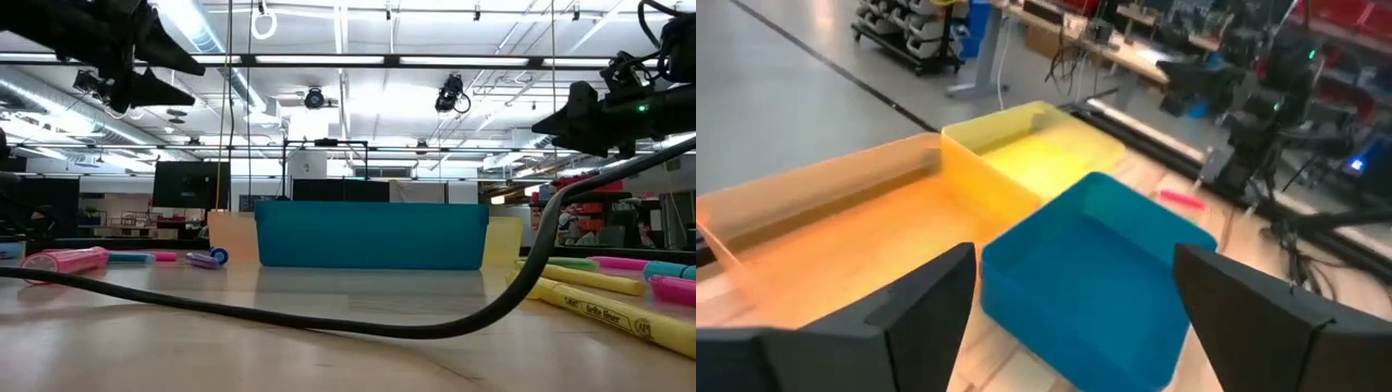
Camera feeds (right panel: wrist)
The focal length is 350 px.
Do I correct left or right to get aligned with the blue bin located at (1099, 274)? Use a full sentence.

To grasp the blue bin located at (1099, 274), the jaws have to slide right.

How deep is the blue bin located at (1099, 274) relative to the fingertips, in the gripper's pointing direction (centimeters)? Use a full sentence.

Only counting the approach direction, the blue bin located at (1099, 274) is forward of the fingertip plane by 27.9 cm.

